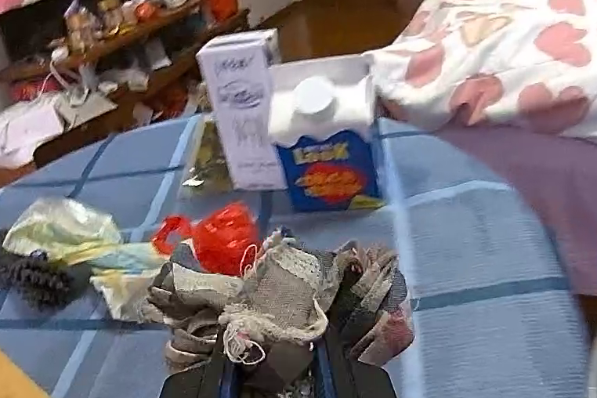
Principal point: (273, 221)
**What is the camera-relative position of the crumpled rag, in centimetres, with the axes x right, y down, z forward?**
[0.2, 2.2, 10.9]

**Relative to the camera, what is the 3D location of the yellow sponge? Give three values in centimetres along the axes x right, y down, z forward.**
[-14.6, 10.7, 23.8]

